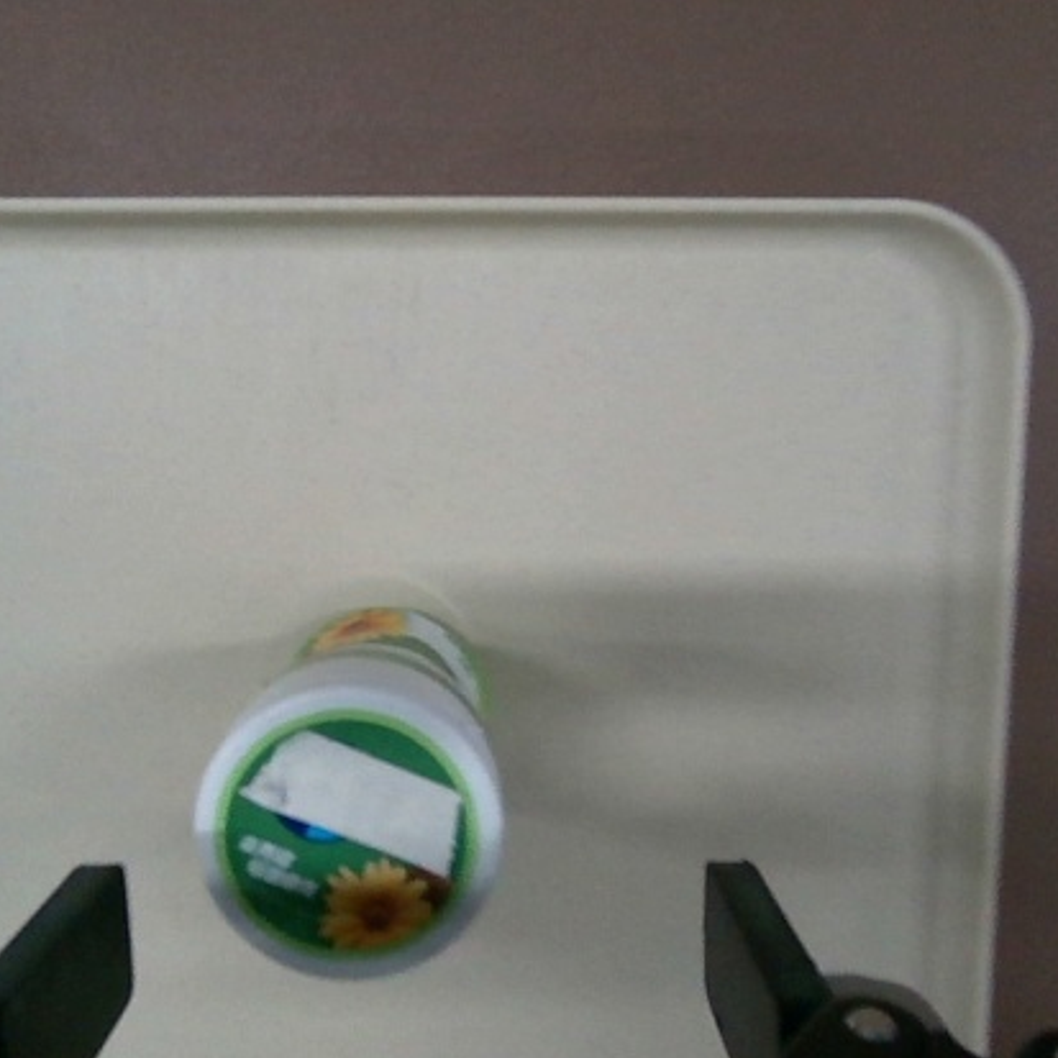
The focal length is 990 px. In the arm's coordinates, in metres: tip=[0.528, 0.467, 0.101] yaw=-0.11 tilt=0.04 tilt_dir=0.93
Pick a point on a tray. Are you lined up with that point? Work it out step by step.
Tray: at (19, 477)
Going straight down, the gripper lands at: (421, 870)
Offset right in the image ≈ -0.107 m
Offset up in the image ≈ 0.060 m
Image right, in the arm's axes = (cos(yaw), sin(yaw)) = (cos(-0.11), sin(-0.11)) = (0.994, -0.110)
Image up, in the arm's axes = (-sin(yaw), cos(yaw)) = (0.110, 0.994)
Move = offset right × image right + offset up × image up = -0.107 × (0.994, -0.110) + 0.060 × (0.110, 0.994) = (-0.100, 0.071) m
Target = tip + move = (0.528, 0.467) + (-0.100, 0.071) = (0.428, 0.538) m
Distance to move = √((-0.100)² + 0.071²) = 0.123 m
Lined up (within 0.02 m)? 0.123 ≥ 0.02, so no
